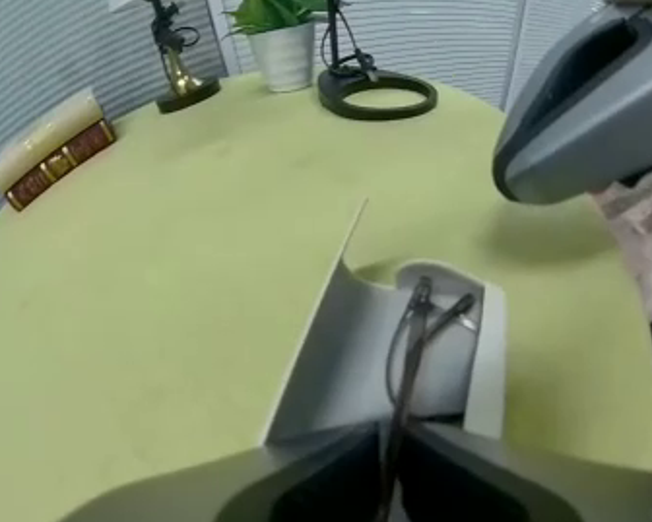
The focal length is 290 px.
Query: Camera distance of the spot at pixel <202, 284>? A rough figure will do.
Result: 197 millimetres
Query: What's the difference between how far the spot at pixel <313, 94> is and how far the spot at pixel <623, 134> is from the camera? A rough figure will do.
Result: 356 millimetres
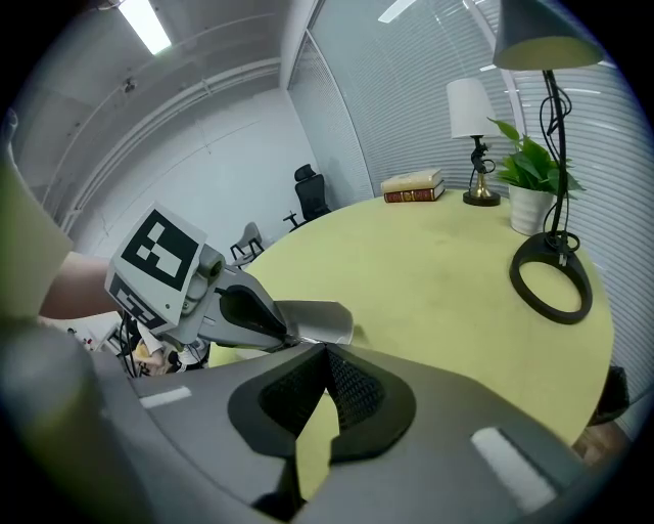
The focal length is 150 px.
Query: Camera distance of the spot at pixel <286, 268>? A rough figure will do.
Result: 419 millimetres
